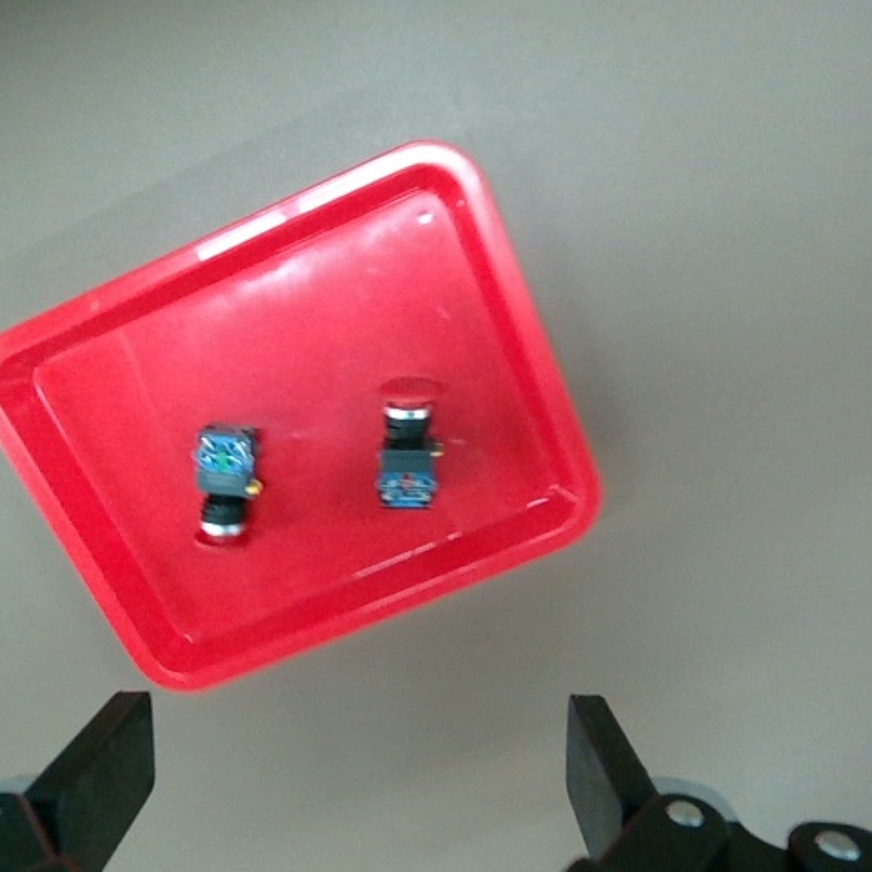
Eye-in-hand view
1. need width of the tray at (x=329, y=291)
Report lengths in inches. Leave out the unit.
13.1
2. How far from the camera would you say the tray at (x=329, y=291) is in inches? Leave out the unit.
17.3
